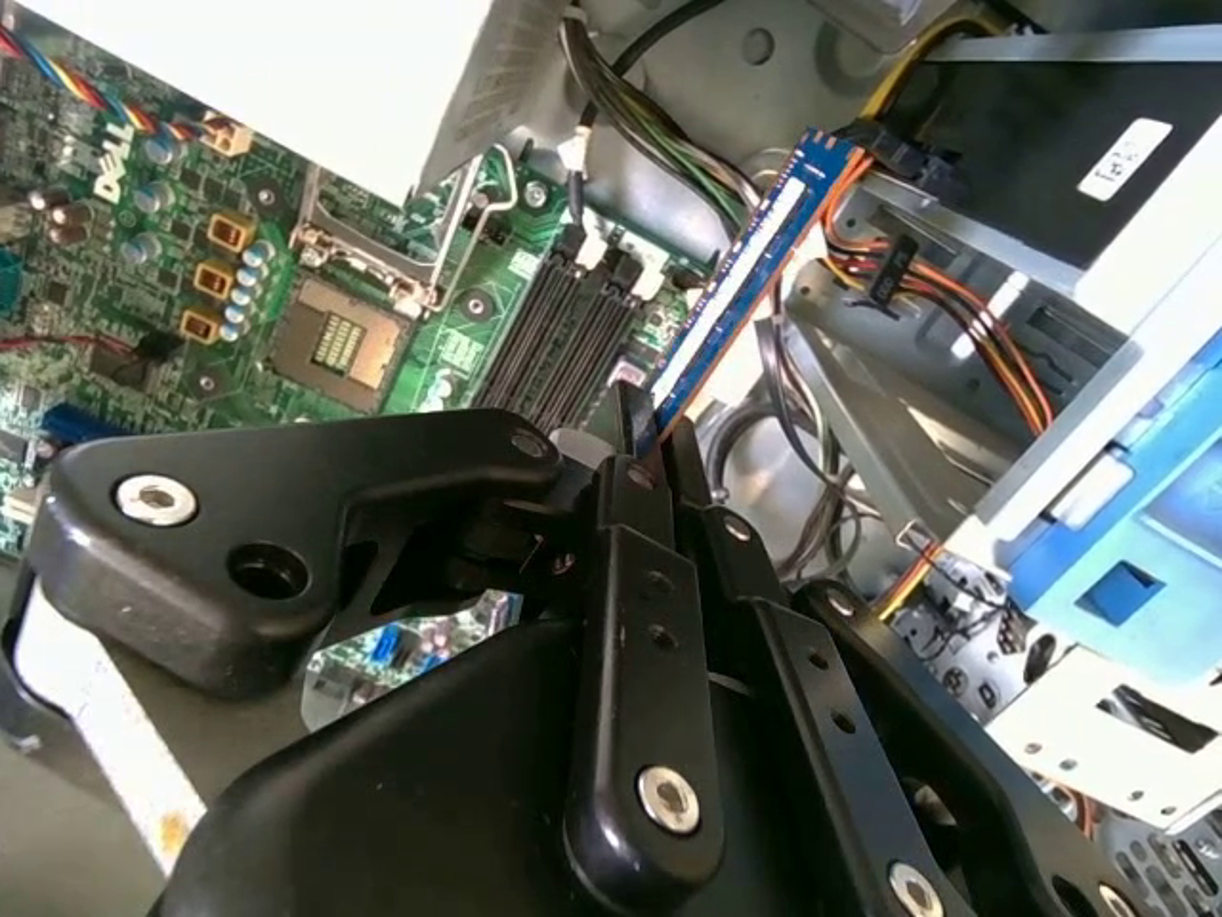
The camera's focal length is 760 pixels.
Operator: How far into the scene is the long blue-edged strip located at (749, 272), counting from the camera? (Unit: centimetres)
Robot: Roughly 14.3 cm from the viewpoint.
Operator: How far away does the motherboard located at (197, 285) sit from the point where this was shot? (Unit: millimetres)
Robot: Close to 252 mm.
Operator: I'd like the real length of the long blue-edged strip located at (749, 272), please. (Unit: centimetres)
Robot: I'd guess 6.0 cm.
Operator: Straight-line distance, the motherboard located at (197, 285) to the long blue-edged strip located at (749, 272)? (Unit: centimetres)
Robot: Roughly 20.0 cm.
